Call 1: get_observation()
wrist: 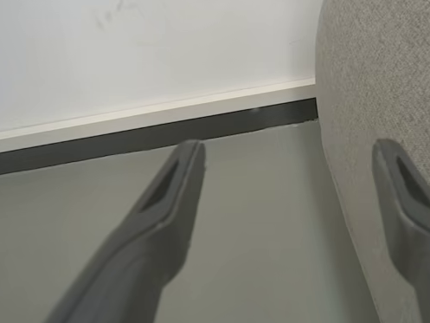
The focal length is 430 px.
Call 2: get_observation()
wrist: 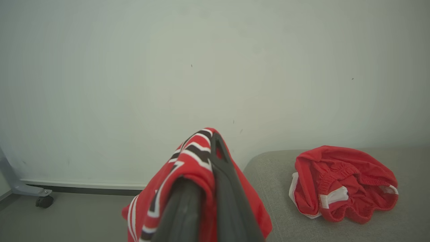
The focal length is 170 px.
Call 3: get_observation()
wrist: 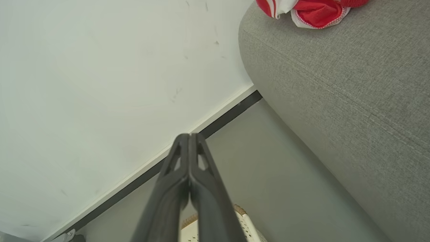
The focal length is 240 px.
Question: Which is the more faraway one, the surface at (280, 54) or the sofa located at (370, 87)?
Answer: the surface at (280, 54)

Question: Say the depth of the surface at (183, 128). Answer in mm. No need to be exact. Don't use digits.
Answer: seven hundred sixty-three millimetres

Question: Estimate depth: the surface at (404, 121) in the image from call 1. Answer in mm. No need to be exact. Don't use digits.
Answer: one hundred eighty millimetres

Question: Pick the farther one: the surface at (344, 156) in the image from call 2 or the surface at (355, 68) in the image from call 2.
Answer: the surface at (355, 68) in the image from call 2

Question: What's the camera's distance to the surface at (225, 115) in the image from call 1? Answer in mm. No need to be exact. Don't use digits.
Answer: five hundred fifty-nine millimetres

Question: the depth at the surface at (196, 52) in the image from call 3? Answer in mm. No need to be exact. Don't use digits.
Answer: six hundred forty-three millimetres

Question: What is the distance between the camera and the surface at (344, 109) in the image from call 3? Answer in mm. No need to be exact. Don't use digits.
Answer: two hundred forty-nine millimetres

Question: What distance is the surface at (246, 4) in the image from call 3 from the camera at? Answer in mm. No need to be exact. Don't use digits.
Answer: six hundred five millimetres

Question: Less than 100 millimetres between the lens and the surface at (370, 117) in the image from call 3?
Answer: nope

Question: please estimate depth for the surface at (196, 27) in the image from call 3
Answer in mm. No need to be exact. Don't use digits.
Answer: six hundred nine millimetres

